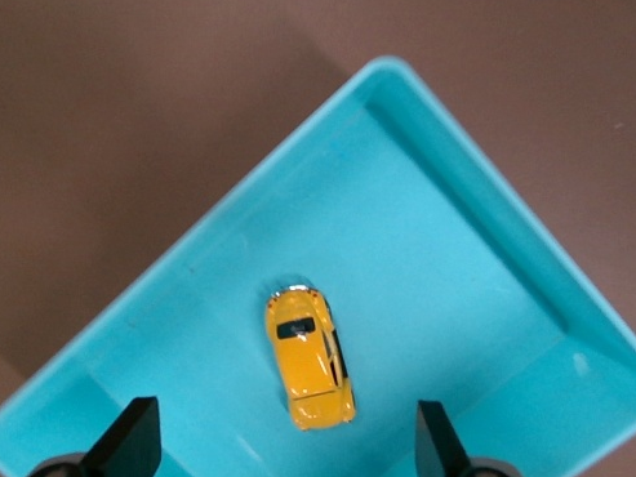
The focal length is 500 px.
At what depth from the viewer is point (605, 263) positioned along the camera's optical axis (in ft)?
1.15

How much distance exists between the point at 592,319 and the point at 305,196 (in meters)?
0.20

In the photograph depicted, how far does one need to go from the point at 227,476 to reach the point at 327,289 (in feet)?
0.56

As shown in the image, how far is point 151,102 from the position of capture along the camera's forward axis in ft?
1.13

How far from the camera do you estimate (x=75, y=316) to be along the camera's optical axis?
0.38 metres

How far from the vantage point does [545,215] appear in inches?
13.69

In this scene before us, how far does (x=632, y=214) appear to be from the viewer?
0.34m

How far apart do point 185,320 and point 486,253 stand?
225mm

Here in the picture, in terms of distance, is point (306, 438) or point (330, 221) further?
point (306, 438)

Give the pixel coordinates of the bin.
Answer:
[496,227]

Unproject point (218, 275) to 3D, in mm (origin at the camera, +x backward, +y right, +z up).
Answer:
(-364, -72, -27)

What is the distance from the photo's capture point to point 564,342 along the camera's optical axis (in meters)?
0.35

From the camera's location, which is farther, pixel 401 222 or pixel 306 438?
pixel 306 438

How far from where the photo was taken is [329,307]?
0.36 meters

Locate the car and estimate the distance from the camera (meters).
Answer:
(310, 359), 0.337 meters

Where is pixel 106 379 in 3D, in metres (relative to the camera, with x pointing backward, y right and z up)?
(-0.383, -0.162, -0.108)

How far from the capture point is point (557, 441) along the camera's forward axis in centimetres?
28.2

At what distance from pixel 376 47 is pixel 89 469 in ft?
0.97
